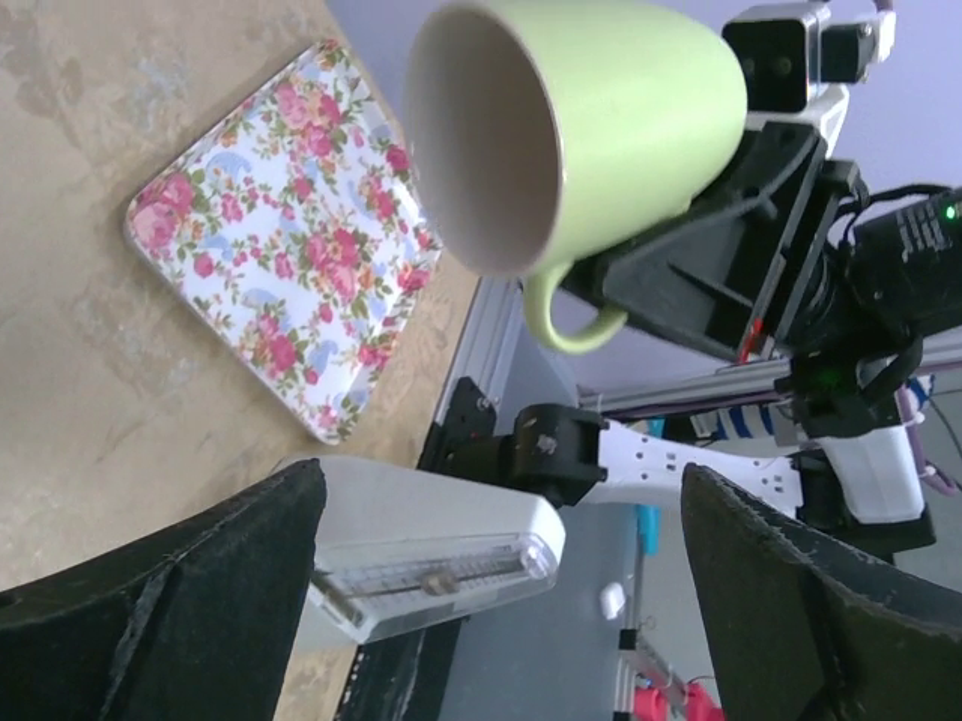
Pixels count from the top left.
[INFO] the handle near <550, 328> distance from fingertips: 87 mm
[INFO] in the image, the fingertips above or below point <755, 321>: below
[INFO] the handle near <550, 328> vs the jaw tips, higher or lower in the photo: higher
